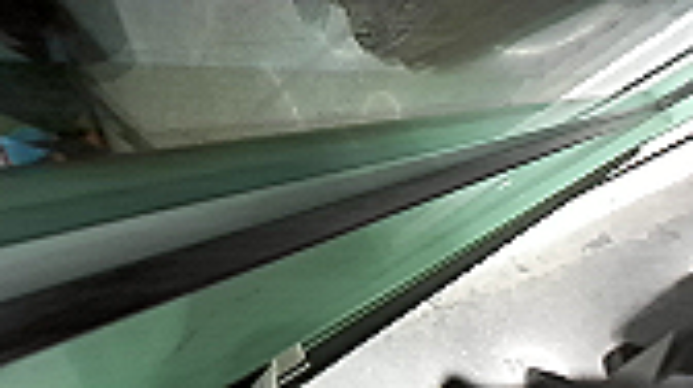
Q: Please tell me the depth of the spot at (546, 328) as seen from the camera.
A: About 90 cm
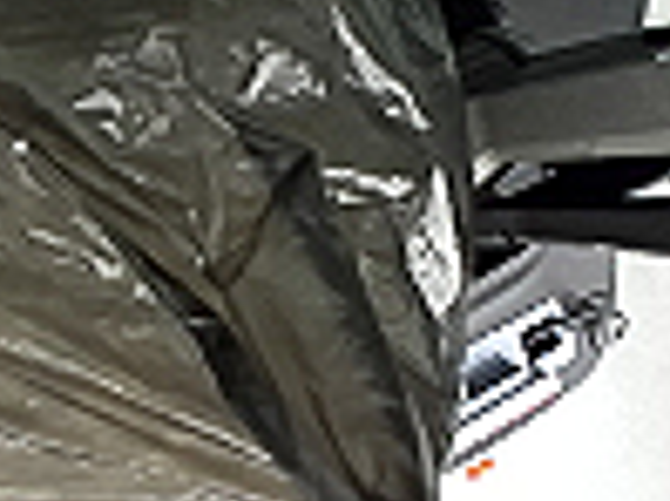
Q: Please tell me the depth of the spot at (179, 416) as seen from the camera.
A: About 14 cm
